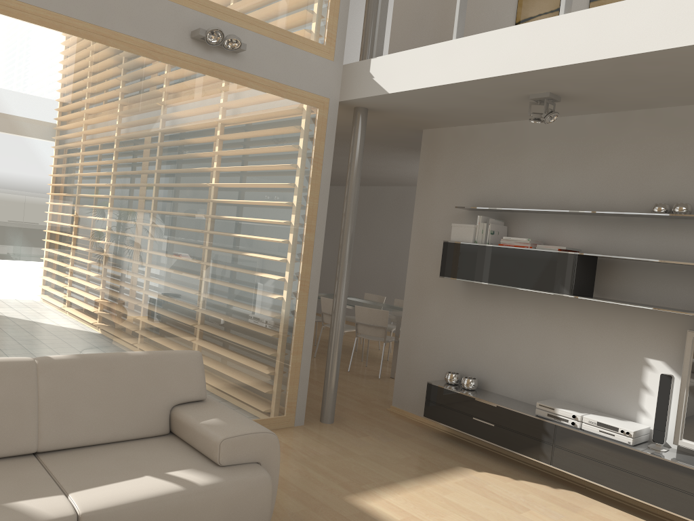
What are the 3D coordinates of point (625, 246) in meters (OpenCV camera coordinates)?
(1.95, -0.10, 4.22)

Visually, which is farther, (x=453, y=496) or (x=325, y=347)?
(x=325, y=347)

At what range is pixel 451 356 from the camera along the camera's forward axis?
5292 mm

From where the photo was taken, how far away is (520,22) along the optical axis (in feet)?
16.3

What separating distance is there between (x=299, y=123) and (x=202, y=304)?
1.59 metres

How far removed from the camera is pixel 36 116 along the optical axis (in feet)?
11.5

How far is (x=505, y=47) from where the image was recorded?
3.75 metres

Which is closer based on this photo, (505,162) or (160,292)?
(160,292)

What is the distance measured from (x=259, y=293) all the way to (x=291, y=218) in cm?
65

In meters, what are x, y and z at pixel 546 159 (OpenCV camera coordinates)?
(1.57, -0.80, 4.72)

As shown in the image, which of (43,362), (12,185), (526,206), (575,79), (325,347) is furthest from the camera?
(325,347)

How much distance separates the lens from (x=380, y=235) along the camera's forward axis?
37.6ft

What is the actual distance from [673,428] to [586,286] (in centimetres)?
106

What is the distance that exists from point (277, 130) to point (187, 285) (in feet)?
4.45

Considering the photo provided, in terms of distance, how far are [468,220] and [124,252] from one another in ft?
9.38

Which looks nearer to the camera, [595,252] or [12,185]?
[12,185]

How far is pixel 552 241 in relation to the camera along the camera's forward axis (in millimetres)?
4632

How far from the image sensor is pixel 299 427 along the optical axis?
4.95 metres

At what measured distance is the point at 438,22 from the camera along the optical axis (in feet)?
18.5

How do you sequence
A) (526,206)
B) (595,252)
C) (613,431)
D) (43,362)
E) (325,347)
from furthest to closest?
(325,347) > (526,206) > (595,252) > (613,431) > (43,362)

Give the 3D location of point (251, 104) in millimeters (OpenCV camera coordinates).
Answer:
(-704, -1141, 4410)

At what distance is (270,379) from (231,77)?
230cm

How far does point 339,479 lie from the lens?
3.96 meters
